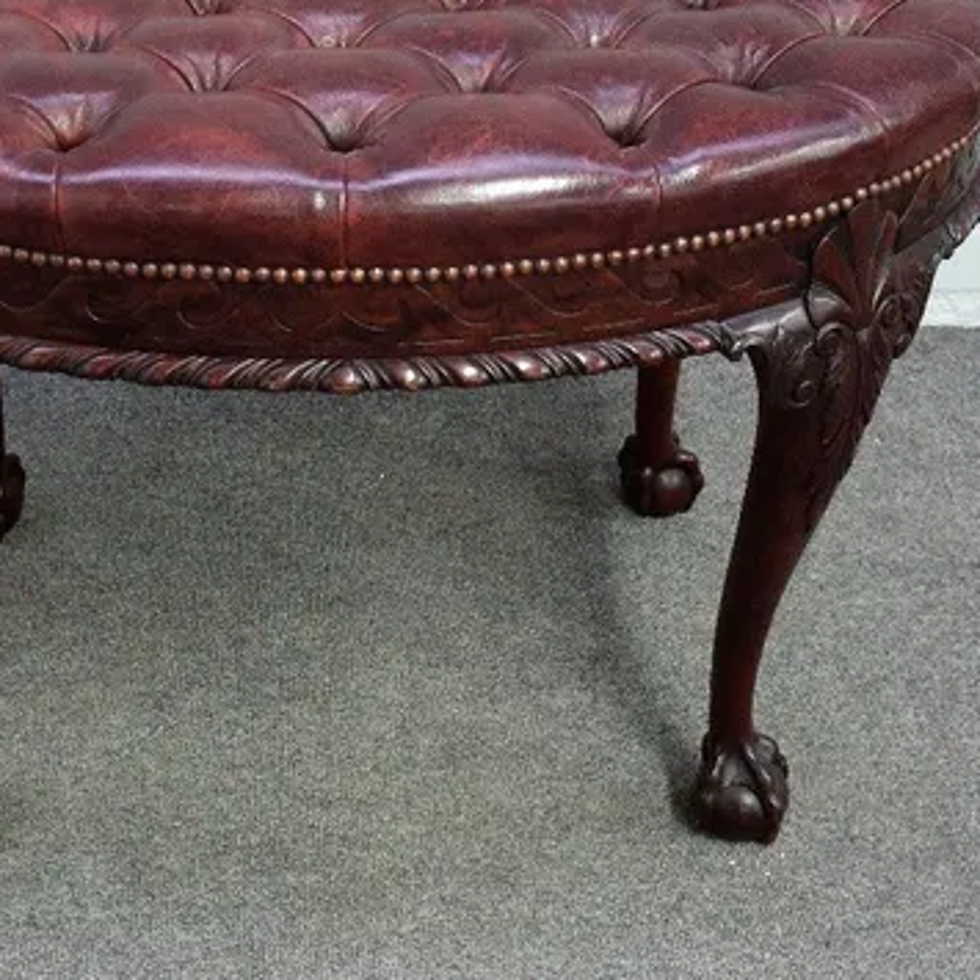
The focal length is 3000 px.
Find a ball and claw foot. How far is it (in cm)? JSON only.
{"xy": [741, 790], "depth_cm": 230.1}
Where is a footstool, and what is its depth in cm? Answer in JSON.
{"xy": [321, 161], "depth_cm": 189.7}
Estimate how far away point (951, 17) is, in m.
2.071
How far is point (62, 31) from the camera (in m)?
2.125
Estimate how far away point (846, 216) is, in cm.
197.3
